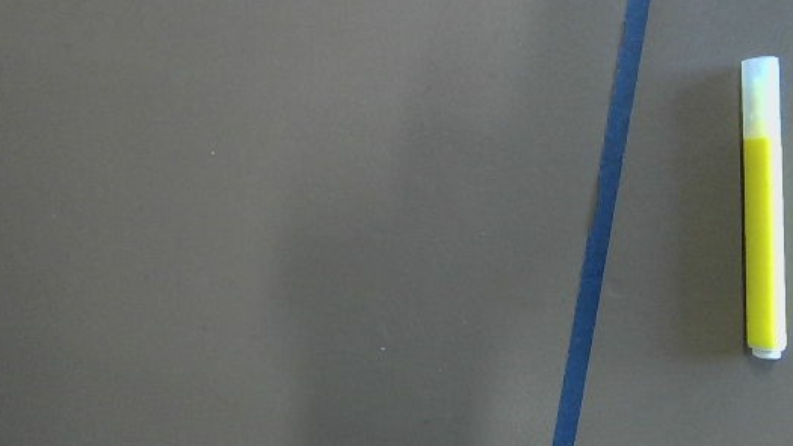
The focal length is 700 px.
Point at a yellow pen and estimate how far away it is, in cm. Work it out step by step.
Position in the image: (763, 229)
Opposite edges: (759, 58), (766, 359)
Size in pixels = sqrt((766 - 759)^2 + (359 - 58)^2) = 301 px
True size ≈ 13.3 cm
Depth = focal length * true size / size in pixels = 700 * 13.3 / 301 = 30.9 cm
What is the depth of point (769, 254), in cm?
30.9
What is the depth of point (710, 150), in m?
0.320
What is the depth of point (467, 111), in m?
0.337
